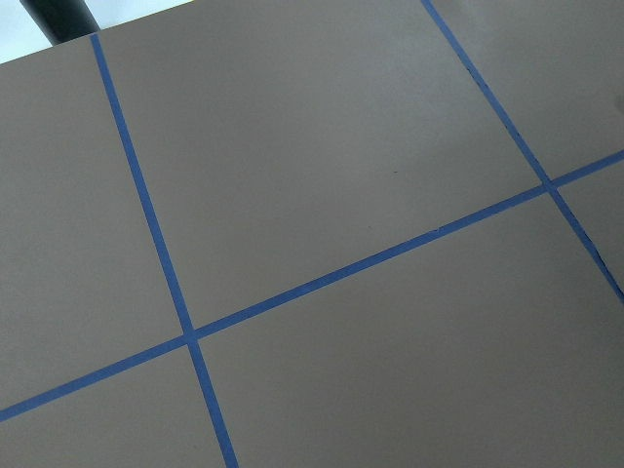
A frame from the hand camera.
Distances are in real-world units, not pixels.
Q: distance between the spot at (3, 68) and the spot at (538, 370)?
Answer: Approx. 67.8 centimetres.
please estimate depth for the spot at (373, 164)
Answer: Approx. 49.3 centimetres.
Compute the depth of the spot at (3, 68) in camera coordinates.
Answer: Approx. 54.2 centimetres.
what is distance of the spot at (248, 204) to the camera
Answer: Approx. 47.9 centimetres.
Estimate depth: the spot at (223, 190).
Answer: Approx. 48.5 centimetres.
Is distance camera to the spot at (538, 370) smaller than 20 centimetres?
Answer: No.
